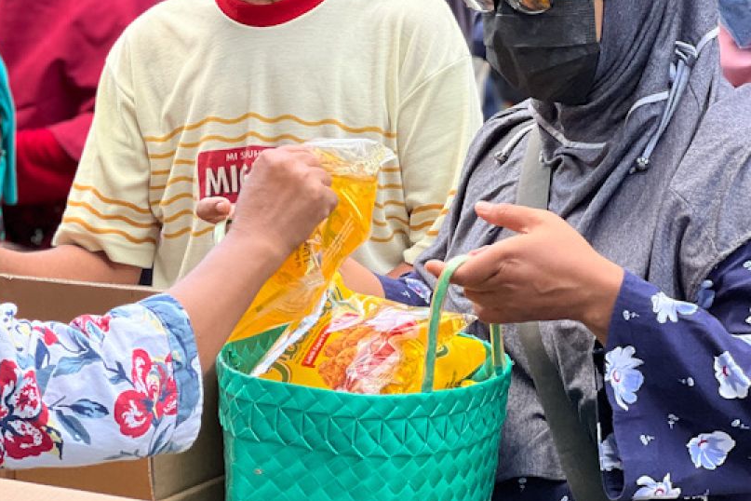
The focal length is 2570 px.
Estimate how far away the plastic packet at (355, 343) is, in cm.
256.8
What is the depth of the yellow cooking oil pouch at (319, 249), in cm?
258.9
